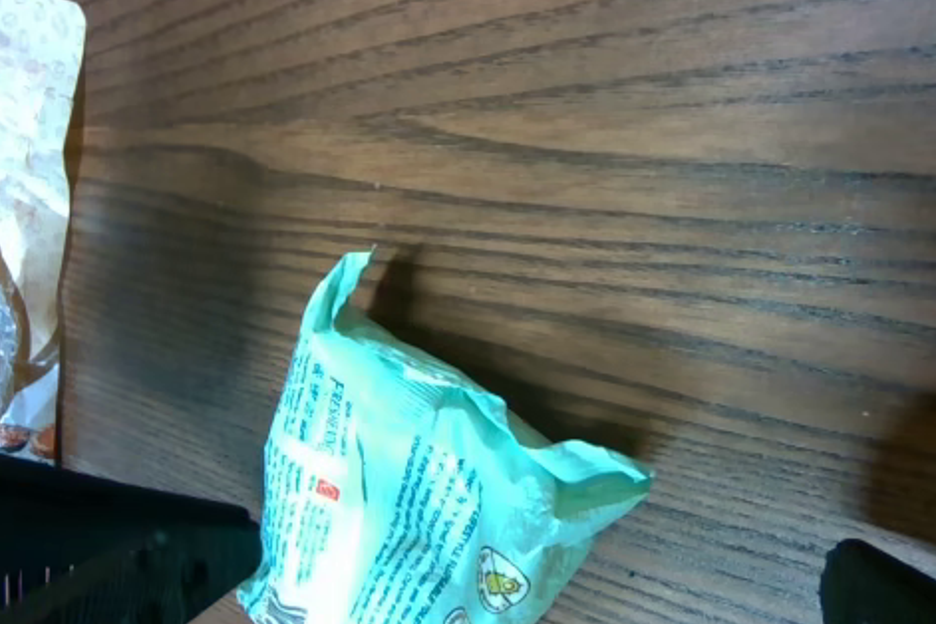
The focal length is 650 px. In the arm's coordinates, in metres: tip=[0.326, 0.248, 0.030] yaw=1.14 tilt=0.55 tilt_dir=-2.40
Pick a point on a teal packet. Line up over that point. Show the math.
Teal packet: pixel (436, 513)
Where the gripper would land: (560, 525)
Error right in the picture ≈ -0.027 m
Error up in the picture ≈ -0.006 m
Picture right, in the arm's axes = (cos(yaw), sin(yaw)) = (cos(1.14), sin(1.14)) = (0.418, 0.909)
Picture up, in the arm's axes = (-sin(yaw), cos(yaw)) = (-0.909, 0.418)
Move = error right × picture right + error up × picture up = -0.027 × (0.418, 0.909) + (-0.006) × (-0.909, 0.418) = (-0.006, -0.027) m
Target = tip + move = (0.326, 0.248) + (-0.006, -0.027) = (0.320, 0.221) m
Length of the move = √((-0.006)² + (-0.027)²) = 0.028 m
Lined up to begin with (within 0.02 m)? 0.028 ≥ 0.02, so no
